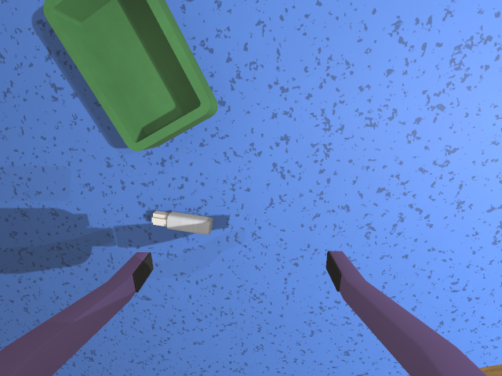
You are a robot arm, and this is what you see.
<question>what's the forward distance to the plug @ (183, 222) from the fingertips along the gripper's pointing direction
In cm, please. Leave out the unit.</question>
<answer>7.0</answer>
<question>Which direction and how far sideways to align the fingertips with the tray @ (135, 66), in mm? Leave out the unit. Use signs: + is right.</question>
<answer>-87</answer>
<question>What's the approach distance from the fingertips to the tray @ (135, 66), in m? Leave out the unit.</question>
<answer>0.084</answer>
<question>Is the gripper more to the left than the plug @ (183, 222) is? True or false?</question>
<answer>false</answer>
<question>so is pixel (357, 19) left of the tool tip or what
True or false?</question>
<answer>false</answer>
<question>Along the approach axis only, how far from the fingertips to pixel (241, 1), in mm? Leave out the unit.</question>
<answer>82</answer>
